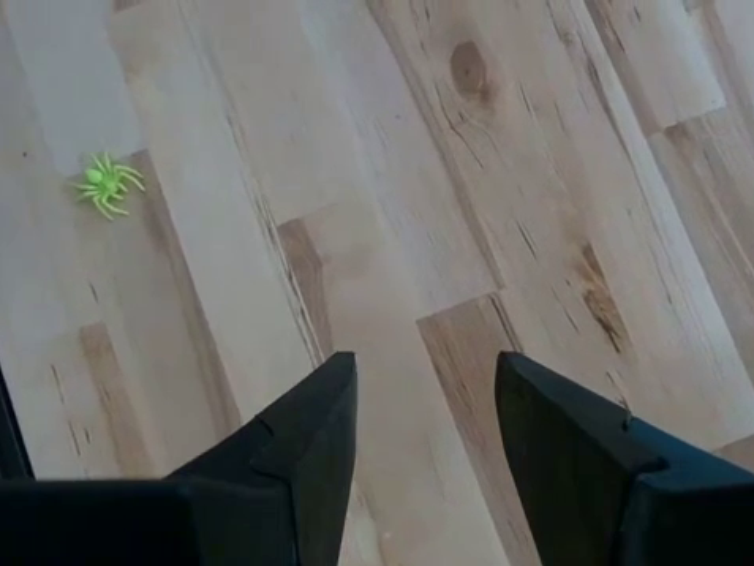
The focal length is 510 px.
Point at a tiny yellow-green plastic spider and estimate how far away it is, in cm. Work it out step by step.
Location: (103, 188)
Edges: (95, 206), (123, 164)
Apparent span = √((123 - 95)² + (206 - 164)²) = 50 px
Physical span ≈ 2.4 cm
Depth = focal length × physical span / apparent span = 510 × 2.4 / 50 = 24.5 cm
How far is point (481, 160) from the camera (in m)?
0.240
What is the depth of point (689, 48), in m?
0.245
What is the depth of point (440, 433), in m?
0.229
